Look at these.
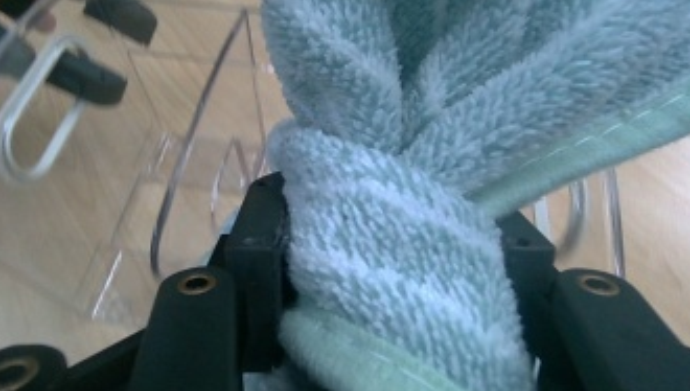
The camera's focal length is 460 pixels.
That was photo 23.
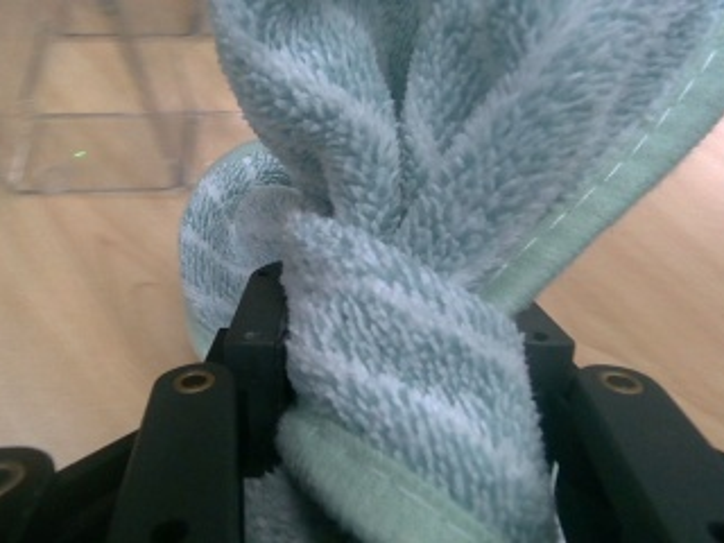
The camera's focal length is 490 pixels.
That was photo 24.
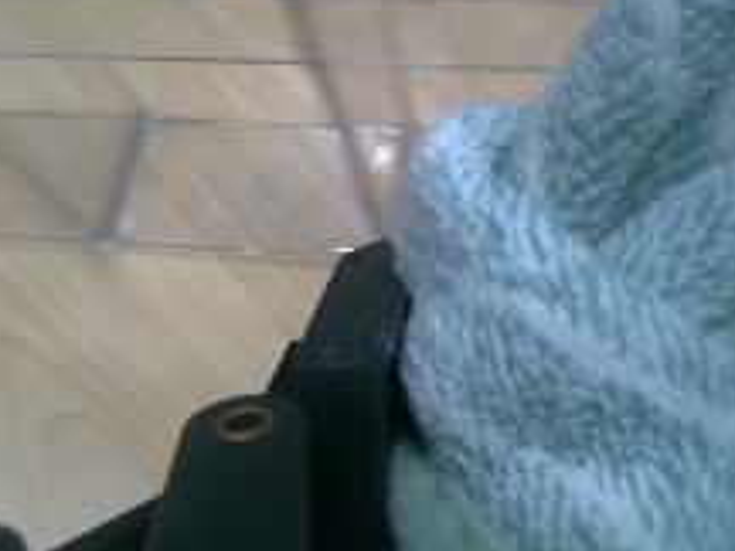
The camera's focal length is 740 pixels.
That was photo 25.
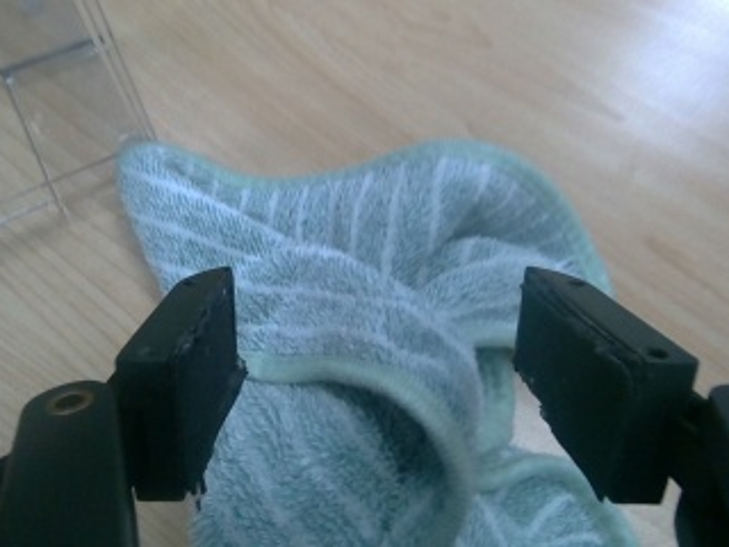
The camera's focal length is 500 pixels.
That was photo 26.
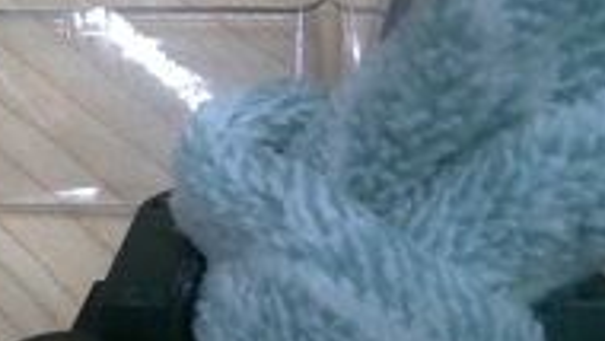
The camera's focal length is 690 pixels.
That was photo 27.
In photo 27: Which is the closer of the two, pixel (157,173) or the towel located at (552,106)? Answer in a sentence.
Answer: Between pixel (157,173) and the towel located at (552,106), the lens is nearest to the towel located at (552,106).
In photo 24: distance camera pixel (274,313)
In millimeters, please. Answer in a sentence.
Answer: From where the picture was taken, pixel (274,313) is about 83 millimetres away.
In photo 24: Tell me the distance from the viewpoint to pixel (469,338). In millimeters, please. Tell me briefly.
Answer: The z-distance from the camera to pixel (469,338) is 69 millimetres.
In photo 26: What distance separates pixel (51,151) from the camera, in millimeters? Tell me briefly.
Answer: Pixel (51,151) appears at a camera distance of 199 millimetres.
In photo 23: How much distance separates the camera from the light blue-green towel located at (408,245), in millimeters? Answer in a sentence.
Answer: The estimated depth of the light blue-green towel located at (408,245) from the camera is 70 millimetres.
